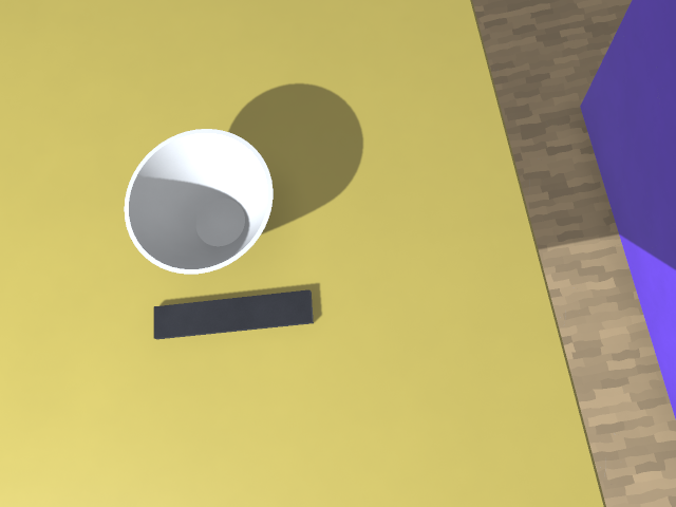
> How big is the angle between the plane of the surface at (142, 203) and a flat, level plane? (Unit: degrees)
62
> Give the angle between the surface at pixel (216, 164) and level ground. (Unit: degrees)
58
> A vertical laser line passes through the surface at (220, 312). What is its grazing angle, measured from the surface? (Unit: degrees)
90
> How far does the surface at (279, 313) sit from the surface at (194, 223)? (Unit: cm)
10.1
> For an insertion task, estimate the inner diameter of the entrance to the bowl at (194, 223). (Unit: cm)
10.2
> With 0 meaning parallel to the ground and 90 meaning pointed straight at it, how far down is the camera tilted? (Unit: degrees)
73
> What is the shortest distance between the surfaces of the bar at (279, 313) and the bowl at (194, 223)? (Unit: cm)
3.1
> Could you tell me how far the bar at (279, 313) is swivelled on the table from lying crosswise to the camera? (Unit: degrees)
5
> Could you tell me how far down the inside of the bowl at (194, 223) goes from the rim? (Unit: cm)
5.2
